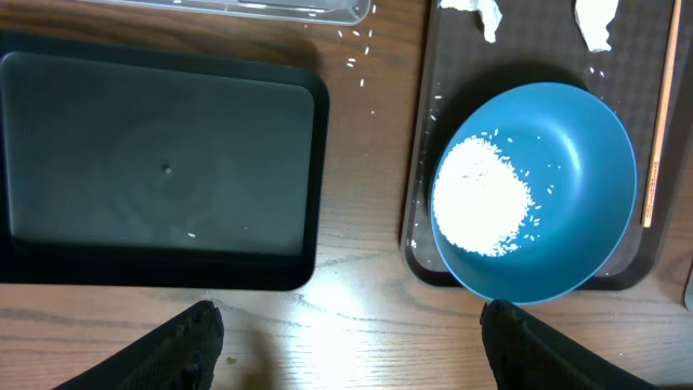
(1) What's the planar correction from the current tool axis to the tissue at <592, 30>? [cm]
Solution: 23.2 to the right, then 6.8 up
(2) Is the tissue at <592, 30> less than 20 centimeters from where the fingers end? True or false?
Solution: false
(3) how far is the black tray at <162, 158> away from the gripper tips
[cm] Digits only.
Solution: 26.6
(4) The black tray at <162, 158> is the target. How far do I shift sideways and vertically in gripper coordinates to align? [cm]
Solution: 15.9 to the left, then 3.1 down
